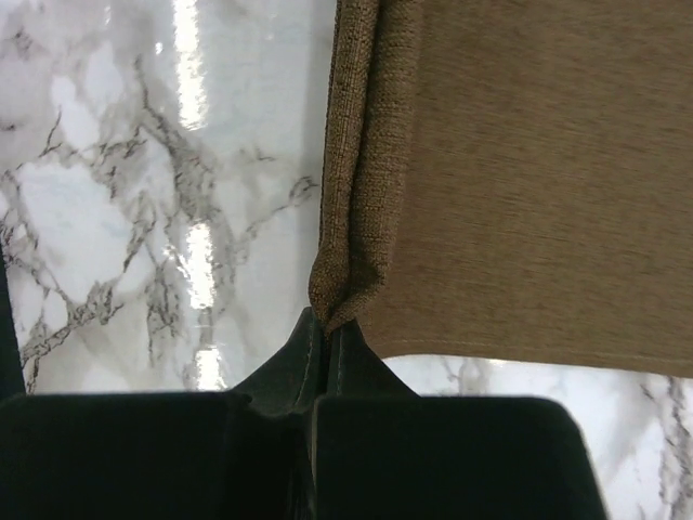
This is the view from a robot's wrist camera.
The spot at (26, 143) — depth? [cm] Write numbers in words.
Seventeen centimetres.
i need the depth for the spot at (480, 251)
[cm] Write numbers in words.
Eighteen centimetres.
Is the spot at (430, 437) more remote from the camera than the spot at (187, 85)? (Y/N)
N.
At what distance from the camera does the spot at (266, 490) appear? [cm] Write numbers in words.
Five centimetres.
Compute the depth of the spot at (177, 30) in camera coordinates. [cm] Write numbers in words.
Sixteen centimetres.
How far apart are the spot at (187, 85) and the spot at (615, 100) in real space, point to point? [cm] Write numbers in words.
Eighteen centimetres.
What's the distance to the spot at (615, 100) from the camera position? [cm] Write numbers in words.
Eighteen centimetres.
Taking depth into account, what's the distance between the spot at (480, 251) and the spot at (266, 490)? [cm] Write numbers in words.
Fifteen centimetres.
